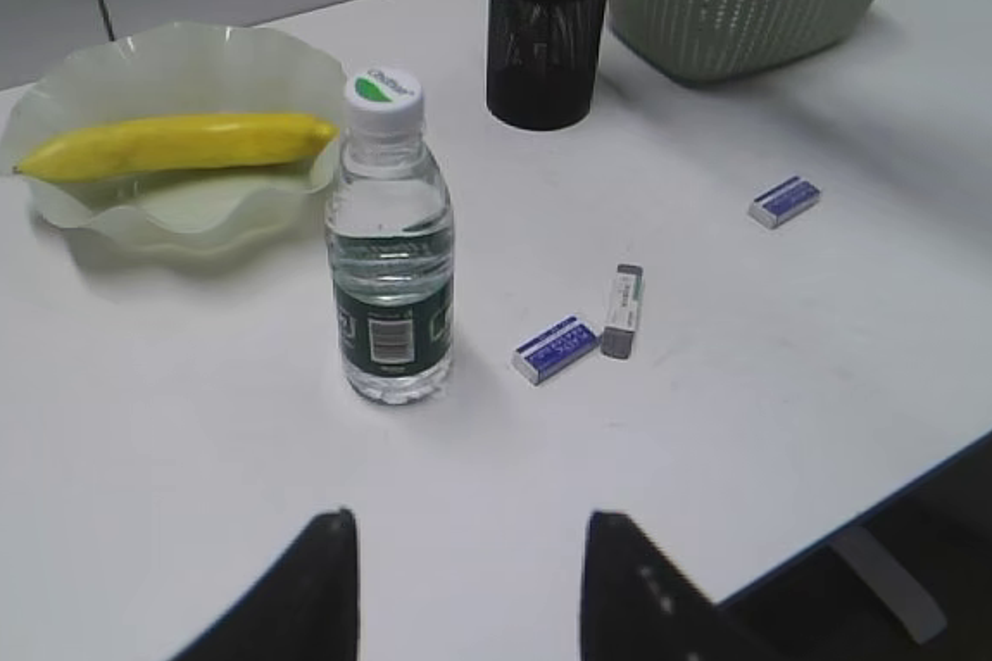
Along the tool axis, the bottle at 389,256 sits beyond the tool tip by 10.0 inches.
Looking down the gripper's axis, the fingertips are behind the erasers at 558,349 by 12.7 inches.
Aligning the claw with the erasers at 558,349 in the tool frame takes 2.1 inches right and 3.5 inches down.
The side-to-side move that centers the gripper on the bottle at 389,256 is 1.2 inches left.
